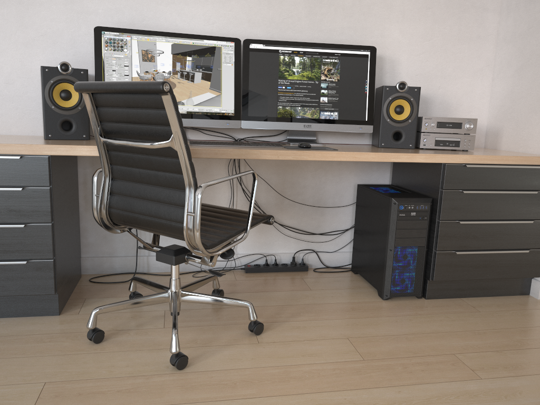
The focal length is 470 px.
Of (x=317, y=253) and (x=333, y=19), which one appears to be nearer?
(x=333, y=19)

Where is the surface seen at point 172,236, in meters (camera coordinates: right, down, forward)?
(-0.36, 0.13, 1.72)

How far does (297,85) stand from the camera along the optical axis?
2476 millimetres

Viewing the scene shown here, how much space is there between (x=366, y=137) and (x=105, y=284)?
167 centimetres

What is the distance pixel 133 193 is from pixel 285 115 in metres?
1.01

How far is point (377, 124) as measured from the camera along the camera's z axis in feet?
8.51

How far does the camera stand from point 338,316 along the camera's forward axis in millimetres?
2159

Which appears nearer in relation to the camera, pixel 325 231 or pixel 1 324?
pixel 1 324

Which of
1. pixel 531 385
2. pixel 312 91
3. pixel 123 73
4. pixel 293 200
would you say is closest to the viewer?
pixel 531 385

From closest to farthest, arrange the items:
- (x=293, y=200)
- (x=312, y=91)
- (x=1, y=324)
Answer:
(x=1, y=324)
(x=312, y=91)
(x=293, y=200)

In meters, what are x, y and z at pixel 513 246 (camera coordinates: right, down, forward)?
(1.25, 0.22, 2.39)

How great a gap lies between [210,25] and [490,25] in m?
1.65

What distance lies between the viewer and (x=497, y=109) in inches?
110

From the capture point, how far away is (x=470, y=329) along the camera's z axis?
81.5 inches

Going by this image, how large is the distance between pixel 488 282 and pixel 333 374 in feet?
4.02

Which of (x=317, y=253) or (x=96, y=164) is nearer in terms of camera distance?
(x=96, y=164)

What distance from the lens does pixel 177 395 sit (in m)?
1.51

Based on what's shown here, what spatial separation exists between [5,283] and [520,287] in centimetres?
251

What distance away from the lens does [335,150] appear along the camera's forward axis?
218cm

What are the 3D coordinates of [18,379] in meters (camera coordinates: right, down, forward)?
(-0.84, 0.59, 1.56)

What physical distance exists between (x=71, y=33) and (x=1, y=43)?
1.09 ft

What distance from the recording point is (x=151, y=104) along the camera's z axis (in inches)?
61.6

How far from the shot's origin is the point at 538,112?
8.13 ft
